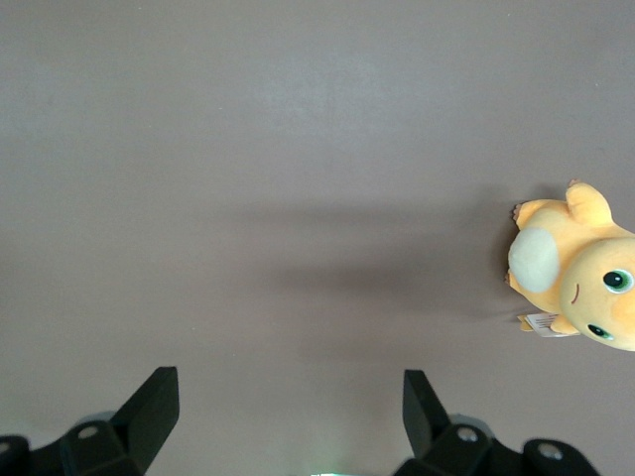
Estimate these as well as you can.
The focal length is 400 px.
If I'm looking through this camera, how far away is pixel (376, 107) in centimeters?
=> 53cm
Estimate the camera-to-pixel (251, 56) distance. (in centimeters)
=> 51cm
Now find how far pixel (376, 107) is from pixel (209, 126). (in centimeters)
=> 23cm
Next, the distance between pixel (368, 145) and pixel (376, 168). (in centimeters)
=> 3cm
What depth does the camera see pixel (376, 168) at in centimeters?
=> 55cm
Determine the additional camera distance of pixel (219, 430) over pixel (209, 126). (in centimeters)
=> 14cm
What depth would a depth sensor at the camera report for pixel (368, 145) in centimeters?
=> 54cm
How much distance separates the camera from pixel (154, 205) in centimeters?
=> 57cm
